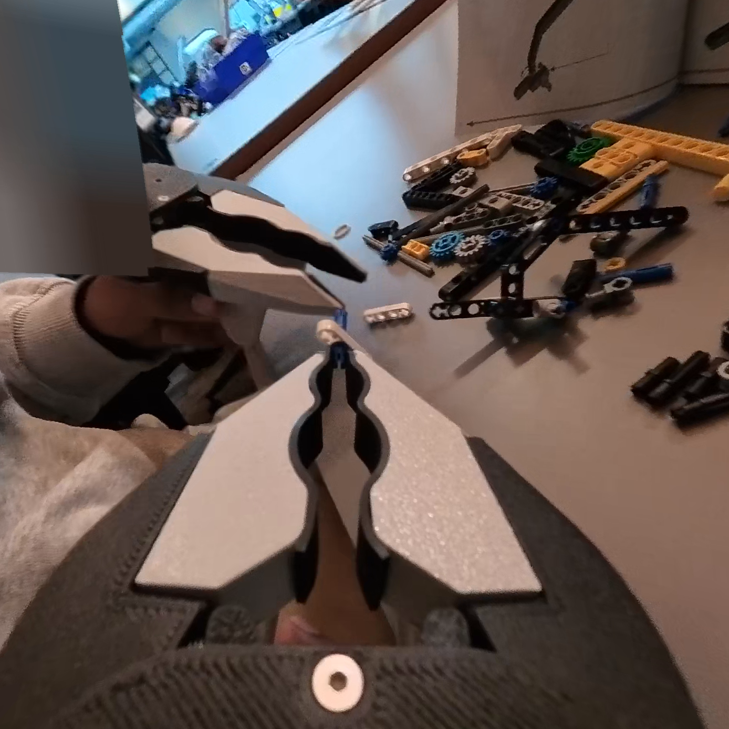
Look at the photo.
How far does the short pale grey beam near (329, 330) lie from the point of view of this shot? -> Around 14.7cm
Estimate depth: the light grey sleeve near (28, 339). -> Around 26.7cm
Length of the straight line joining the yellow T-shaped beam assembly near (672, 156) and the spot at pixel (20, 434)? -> Around 35.4cm
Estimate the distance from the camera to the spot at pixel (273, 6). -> Around 478.4cm
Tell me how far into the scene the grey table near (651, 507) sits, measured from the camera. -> Around 12.4cm
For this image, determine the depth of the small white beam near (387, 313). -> Around 24.4cm
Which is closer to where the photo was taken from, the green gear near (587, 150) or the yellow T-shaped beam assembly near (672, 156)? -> The yellow T-shaped beam assembly
